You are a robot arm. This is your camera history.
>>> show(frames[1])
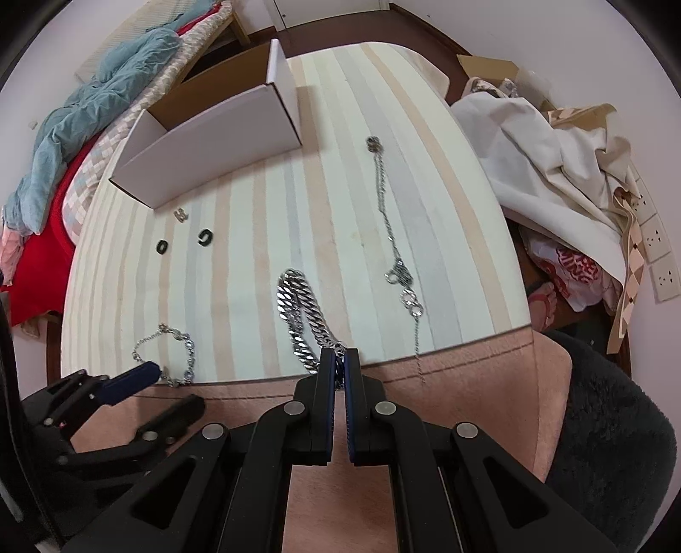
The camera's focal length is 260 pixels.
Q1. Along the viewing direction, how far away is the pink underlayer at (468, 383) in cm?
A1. ~13.0cm.

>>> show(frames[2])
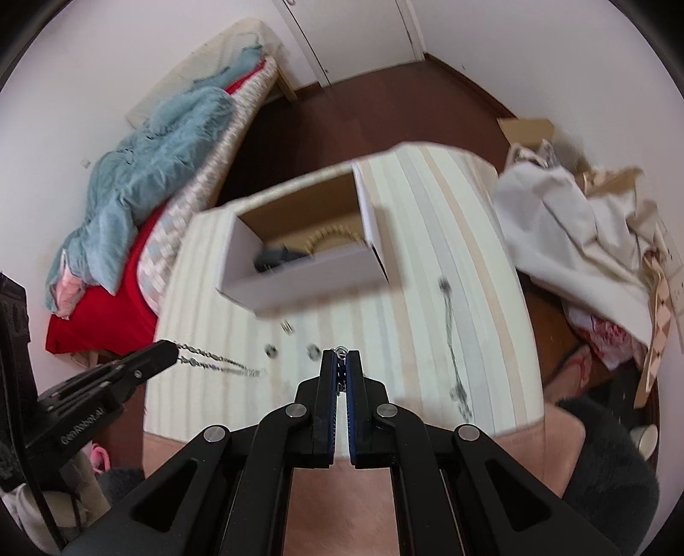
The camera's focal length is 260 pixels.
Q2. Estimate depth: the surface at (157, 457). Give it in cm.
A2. ~28.9cm.

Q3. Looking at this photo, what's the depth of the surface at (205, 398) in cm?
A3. ~30.6cm.

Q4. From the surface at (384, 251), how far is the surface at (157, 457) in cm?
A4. ~47.6cm.

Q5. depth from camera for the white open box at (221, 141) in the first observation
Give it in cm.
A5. ~17.2cm.

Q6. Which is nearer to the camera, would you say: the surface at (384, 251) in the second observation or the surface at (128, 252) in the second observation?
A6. The surface at (384, 251) in the second observation.

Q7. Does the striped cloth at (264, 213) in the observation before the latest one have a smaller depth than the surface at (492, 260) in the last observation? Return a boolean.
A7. True

